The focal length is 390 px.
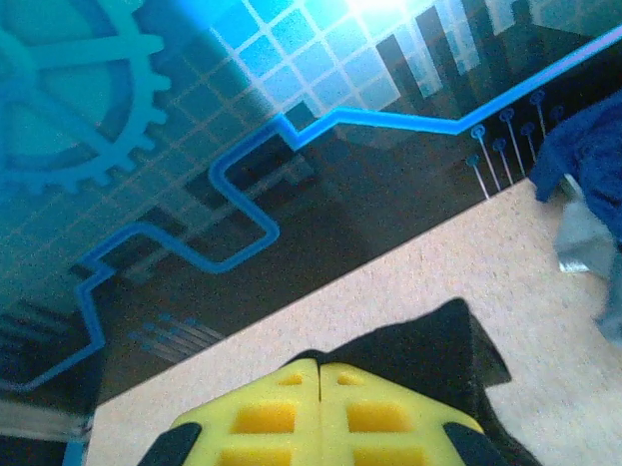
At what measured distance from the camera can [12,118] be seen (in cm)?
37.0

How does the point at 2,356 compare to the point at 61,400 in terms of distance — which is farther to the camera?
the point at 61,400

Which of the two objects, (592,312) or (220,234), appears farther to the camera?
(220,234)

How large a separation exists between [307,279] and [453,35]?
1.276 feet

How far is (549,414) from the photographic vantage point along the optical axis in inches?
15.43

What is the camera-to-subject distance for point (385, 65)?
1.294ft

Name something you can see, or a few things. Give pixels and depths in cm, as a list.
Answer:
- royal blue shirt (593, 152): 40.6 cm

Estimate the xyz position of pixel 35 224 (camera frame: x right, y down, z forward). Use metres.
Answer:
(-0.324, -0.011, 0.459)

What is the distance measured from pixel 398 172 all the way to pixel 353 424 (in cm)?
45.4

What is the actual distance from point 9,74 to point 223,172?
0.209m

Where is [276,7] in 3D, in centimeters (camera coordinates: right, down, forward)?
(-3.1, -19.8, 34.1)

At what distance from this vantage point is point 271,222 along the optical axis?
0.521m

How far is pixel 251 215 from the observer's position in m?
0.507

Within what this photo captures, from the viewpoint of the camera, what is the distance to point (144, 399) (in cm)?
73.8

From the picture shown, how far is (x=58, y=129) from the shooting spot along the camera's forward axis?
385 mm

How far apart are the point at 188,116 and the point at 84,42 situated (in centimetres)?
10.4

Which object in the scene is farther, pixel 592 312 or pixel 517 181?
pixel 517 181

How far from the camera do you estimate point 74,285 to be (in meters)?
0.543
